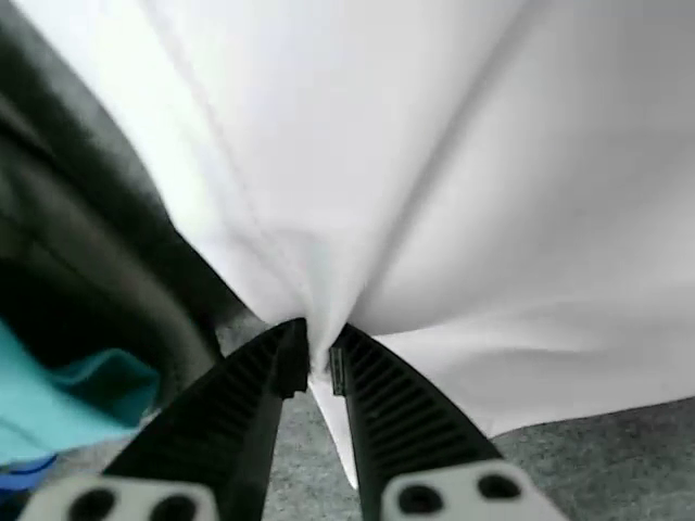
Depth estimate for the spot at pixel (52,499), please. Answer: around 7.1 cm
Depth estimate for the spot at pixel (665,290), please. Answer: around 12.7 cm
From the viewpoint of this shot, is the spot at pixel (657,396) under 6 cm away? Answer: no
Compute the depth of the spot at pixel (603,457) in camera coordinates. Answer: around 16.4 cm
